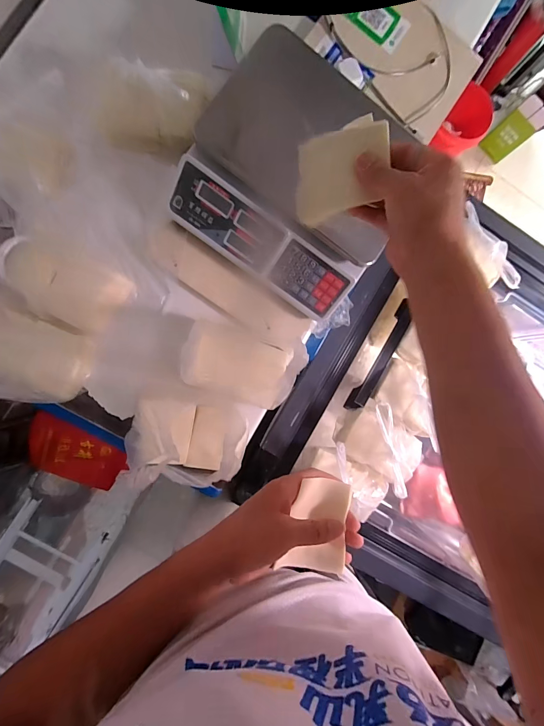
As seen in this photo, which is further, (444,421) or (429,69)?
(429,69)

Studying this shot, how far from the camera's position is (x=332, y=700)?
0.224 metres

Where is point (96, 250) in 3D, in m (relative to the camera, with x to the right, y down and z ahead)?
(-0.284, -0.183, 0.517)

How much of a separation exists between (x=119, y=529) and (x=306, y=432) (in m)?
1.132

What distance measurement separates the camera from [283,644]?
0.944 ft

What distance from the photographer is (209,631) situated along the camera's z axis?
30.6cm

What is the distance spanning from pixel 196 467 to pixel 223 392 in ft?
0.434

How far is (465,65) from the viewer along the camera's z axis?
2.078 ft

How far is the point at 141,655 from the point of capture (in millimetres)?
289

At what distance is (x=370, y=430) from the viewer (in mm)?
615

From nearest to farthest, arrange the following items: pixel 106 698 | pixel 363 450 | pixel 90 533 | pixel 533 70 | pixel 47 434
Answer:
pixel 106 698, pixel 363 450, pixel 47 434, pixel 90 533, pixel 533 70

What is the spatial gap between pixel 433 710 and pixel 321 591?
0.506ft

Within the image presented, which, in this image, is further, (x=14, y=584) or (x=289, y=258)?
(x=14, y=584)

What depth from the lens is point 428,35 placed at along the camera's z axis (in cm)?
63.9

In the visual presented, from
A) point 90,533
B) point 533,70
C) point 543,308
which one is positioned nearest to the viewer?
point 543,308

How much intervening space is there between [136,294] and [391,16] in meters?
0.729

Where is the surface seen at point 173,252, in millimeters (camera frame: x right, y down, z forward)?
(-168, -189, 544)

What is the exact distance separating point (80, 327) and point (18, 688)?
0.417m

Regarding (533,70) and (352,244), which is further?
(533,70)

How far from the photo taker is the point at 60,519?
1.287m

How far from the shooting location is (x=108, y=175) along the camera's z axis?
546mm

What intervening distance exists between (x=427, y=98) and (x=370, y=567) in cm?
94.5

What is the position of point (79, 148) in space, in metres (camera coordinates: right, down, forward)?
(-0.329, -0.366, 0.545)
